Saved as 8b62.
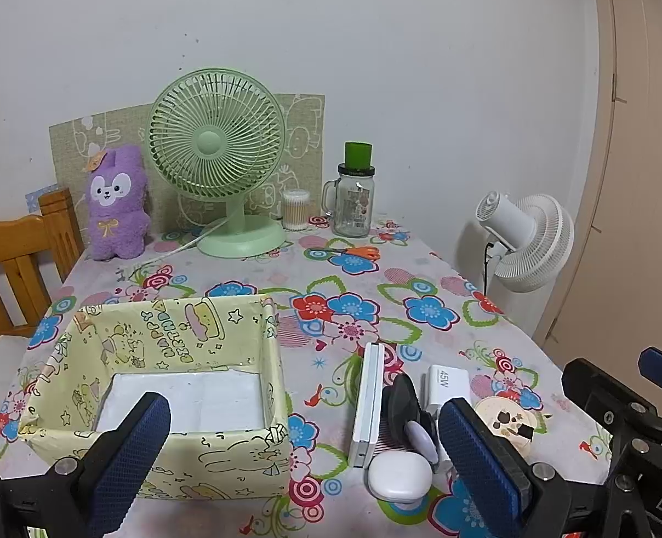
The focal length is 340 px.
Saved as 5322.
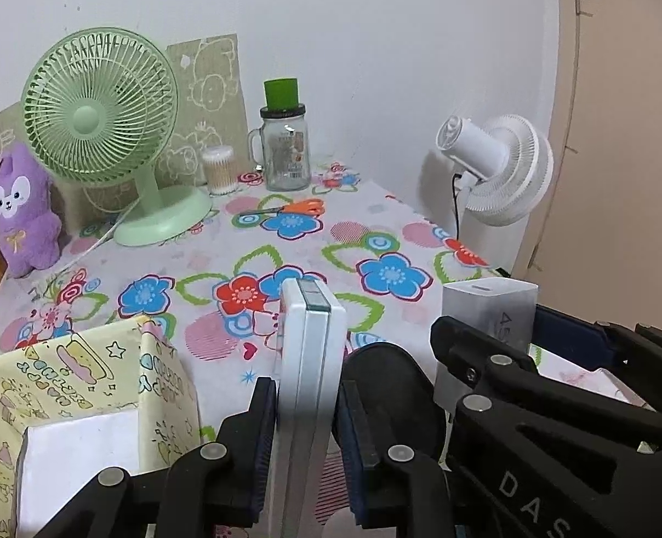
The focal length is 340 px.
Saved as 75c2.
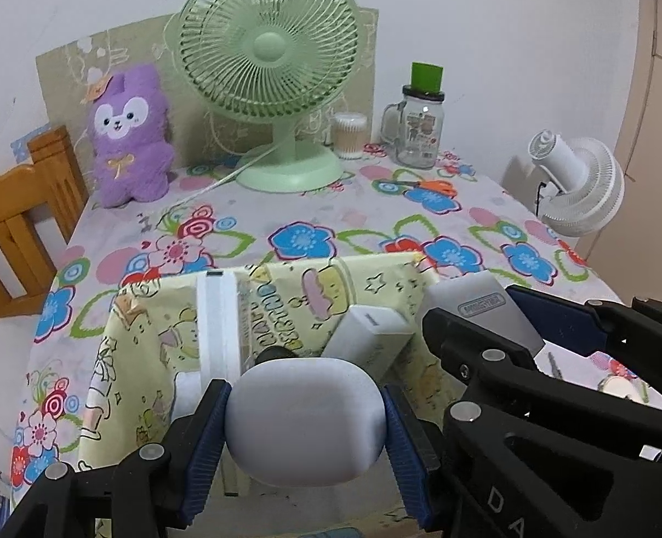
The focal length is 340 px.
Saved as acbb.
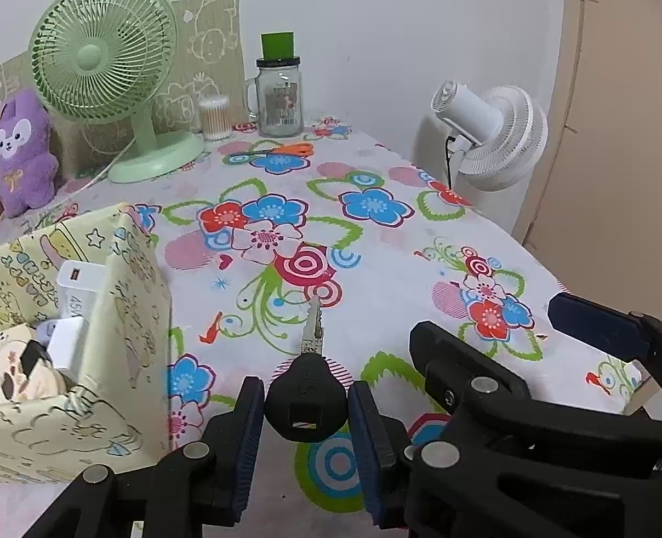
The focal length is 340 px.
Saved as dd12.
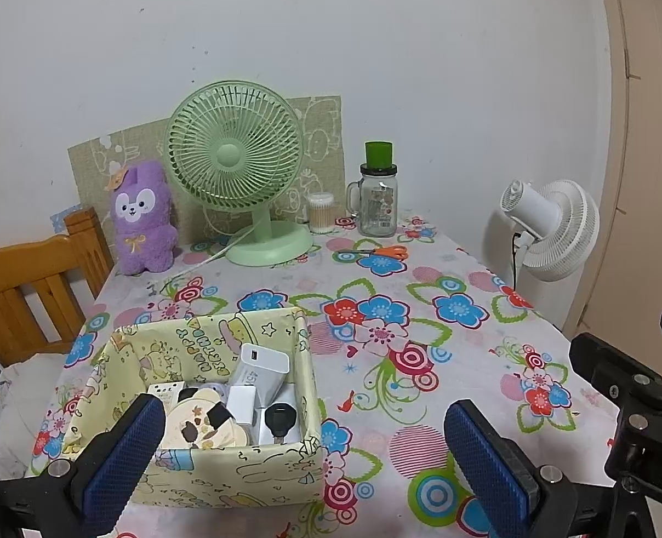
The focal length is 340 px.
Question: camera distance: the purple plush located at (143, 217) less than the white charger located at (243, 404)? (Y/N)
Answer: N.

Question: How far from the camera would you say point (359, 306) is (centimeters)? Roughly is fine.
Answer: 48 cm.

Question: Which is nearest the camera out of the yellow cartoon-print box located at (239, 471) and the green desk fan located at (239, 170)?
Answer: The yellow cartoon-print box.

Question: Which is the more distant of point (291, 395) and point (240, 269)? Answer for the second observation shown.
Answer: Point (240, 269).

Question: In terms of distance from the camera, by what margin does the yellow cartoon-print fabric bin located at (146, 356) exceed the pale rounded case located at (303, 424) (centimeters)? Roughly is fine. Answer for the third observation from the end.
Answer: 9 cm.

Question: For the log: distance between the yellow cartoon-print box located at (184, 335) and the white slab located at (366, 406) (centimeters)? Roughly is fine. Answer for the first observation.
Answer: 18 cm.

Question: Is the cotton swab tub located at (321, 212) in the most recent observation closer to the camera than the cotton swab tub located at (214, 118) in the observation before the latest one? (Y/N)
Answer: N.

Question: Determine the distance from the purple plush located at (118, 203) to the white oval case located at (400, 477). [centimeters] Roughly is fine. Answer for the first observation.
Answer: 61 cm.

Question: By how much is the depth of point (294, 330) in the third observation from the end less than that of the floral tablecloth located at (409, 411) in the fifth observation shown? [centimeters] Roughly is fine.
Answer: 9 cm.

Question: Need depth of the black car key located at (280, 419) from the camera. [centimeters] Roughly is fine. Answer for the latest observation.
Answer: 30 cm.

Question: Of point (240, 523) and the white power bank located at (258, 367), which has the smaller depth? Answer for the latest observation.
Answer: Point (240, 523).

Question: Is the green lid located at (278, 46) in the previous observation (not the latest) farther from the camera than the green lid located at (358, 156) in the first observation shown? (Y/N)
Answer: N.

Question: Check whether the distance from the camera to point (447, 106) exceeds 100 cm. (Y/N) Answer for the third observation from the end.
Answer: N.

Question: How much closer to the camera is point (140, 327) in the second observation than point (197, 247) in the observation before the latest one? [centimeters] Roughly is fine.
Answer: 12 cm.

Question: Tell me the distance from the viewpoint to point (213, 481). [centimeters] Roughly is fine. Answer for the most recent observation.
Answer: 19 cm.

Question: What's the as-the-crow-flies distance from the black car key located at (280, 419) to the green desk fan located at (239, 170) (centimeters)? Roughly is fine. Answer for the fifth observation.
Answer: 35 cm.

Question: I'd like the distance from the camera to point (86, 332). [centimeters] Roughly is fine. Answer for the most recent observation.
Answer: 44 cm.

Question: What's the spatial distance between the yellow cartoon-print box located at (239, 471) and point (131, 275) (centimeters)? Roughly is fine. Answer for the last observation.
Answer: 56 cm.

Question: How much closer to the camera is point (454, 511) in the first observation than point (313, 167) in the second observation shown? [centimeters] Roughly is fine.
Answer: 43 cm.

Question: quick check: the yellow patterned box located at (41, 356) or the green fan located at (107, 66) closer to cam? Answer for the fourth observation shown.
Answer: The yellow patterned box.

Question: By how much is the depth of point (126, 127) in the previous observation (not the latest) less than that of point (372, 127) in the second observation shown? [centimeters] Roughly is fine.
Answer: 20 cm.

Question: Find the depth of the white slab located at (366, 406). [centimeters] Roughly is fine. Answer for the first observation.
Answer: 27 cm.

